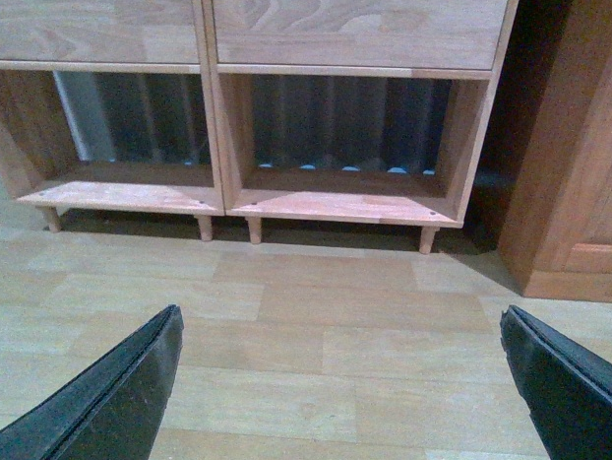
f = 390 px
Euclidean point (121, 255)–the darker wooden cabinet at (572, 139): 107.2 centimeters
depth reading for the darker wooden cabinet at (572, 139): 72.5 centimeters
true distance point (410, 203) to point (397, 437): 59.8 centimeters
